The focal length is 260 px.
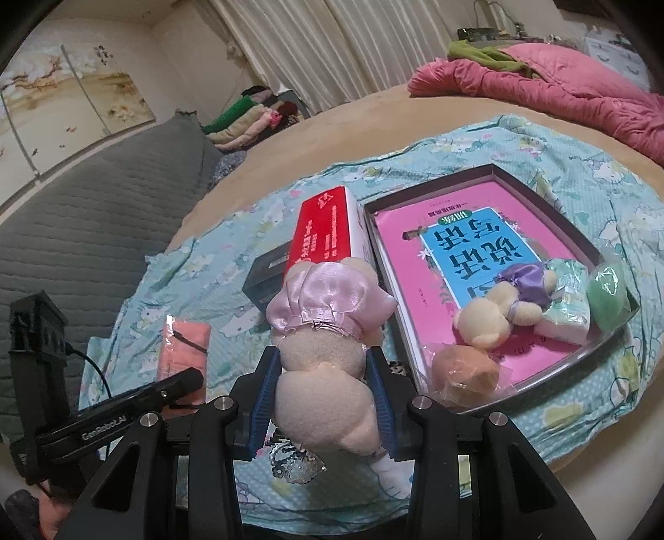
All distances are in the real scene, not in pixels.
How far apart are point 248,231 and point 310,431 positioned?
54.1cm

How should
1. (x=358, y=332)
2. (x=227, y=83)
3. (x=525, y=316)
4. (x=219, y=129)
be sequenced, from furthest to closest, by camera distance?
(x=227, y=83) > (x=219, y=129) > (x=525, y=316) > (x=358, y=332)

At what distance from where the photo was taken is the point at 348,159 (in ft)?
2.051

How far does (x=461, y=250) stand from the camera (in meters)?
0.267

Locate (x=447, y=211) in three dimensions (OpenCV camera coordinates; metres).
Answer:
(0.157, -0.081, 0.323)

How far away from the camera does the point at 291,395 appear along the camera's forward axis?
0.306 feet

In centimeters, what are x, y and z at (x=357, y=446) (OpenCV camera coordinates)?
(1.0, 6.7, 8.3)

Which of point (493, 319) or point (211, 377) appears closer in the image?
point (493, 319)

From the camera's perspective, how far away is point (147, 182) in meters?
0.902

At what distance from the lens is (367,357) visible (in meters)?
0.108

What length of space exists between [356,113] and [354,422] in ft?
4.214

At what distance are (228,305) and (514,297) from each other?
0.391 m

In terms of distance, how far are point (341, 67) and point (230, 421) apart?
2.935m

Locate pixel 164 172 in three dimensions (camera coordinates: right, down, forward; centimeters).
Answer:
(-82.1, -49.7, 102.7)

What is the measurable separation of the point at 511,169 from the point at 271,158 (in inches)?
38.13

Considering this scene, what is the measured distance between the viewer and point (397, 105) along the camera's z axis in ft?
3.078

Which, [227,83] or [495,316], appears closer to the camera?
[495,316]

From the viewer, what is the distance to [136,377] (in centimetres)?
36.1

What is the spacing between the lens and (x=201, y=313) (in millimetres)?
416

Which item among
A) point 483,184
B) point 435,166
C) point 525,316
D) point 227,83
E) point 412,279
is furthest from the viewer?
point 227,83

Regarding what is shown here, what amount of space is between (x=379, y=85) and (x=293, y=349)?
2972mm

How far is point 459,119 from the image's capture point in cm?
57.8
